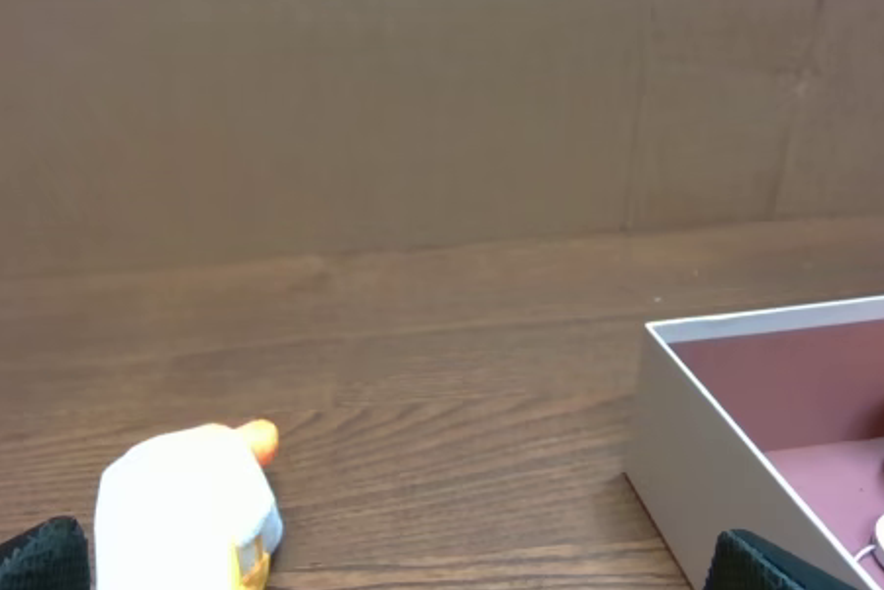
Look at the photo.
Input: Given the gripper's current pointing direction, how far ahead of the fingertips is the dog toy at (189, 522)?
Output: roughly 11.7 cm
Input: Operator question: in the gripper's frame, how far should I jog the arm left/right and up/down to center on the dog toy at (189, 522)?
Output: left 8.3 cm / down 10.5 cm
